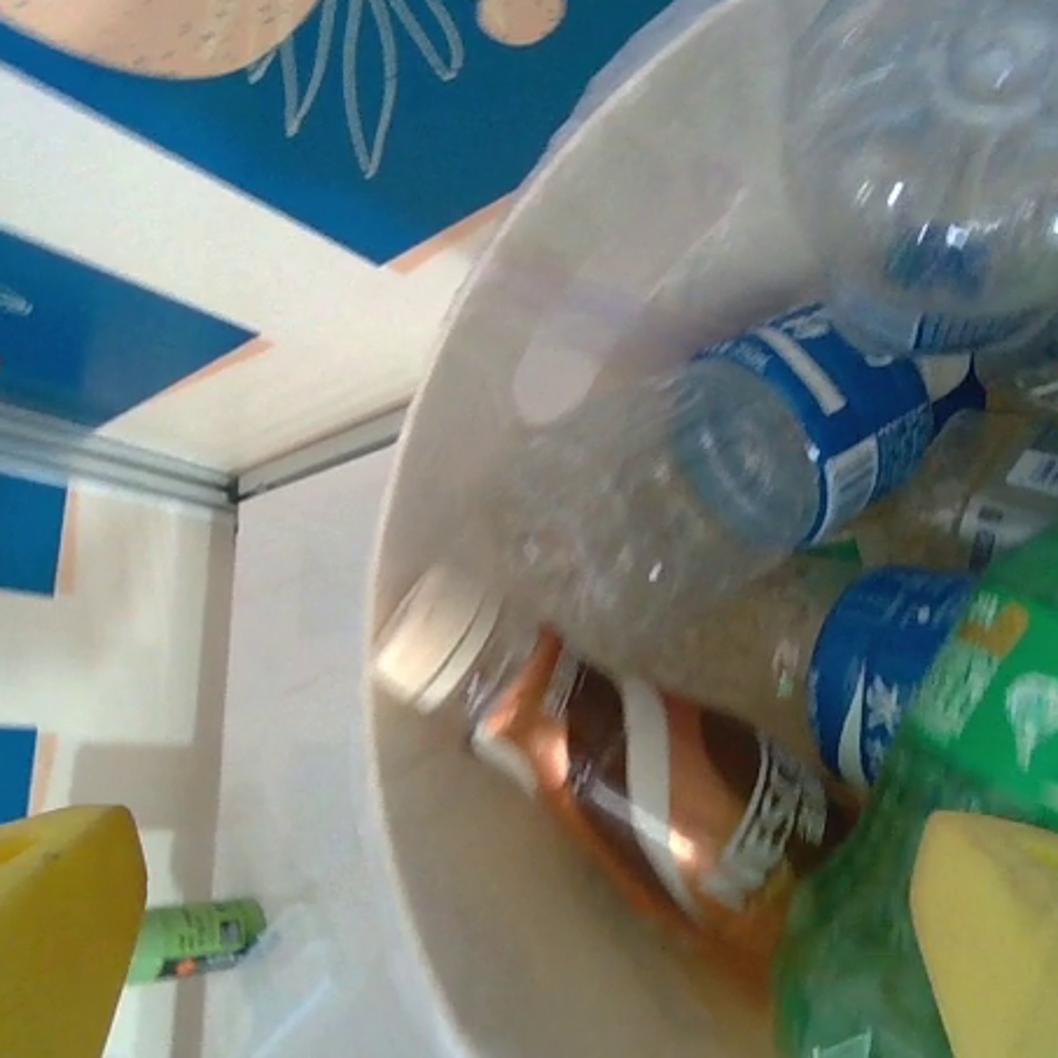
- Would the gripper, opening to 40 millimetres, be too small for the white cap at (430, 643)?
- no
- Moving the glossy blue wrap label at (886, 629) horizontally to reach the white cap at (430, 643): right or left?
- left
